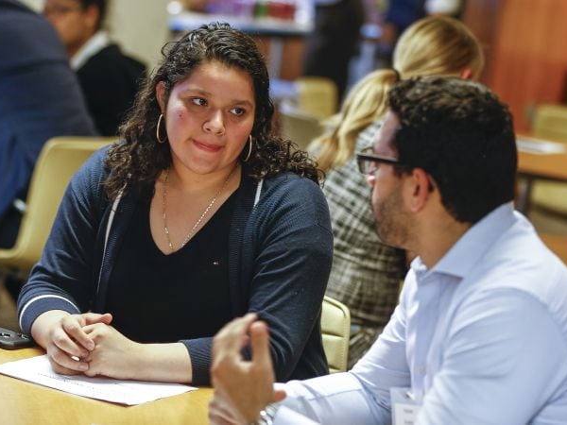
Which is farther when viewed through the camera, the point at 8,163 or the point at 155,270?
the point at 8,163

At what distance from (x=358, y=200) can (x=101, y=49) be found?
10.4 ft

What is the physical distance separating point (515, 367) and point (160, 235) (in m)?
1.51

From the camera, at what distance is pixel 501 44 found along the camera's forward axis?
1544cm

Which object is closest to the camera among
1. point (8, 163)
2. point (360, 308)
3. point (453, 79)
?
point (453, 79)

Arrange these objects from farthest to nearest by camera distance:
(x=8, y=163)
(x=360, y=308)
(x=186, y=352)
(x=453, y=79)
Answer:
(x=8, y=163) > (x=360, y=308) > (x=186, y=352) > (x=453, y=79)

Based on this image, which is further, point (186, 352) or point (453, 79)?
point (186, 352)

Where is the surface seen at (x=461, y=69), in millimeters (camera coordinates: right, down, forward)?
(574, -461, 5904)

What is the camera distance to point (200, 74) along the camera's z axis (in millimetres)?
4020

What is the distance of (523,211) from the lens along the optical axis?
31.9ft

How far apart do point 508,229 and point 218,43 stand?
1.22 metres

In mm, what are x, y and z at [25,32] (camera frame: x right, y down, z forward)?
(-979, -685, 6975)

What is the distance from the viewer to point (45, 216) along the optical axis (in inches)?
260

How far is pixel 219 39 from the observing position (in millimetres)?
4060

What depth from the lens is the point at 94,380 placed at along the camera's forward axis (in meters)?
3.51

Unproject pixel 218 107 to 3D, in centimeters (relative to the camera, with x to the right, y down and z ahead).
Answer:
(-14, -23, 403)

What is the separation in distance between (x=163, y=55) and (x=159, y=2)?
706 centimetres

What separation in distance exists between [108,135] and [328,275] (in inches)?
182

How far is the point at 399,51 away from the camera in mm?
6026

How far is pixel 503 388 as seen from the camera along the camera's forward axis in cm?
277

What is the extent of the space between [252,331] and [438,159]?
0.45 m

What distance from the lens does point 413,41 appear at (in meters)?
5.95

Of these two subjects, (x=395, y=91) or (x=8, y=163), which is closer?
(x=395, y=91)
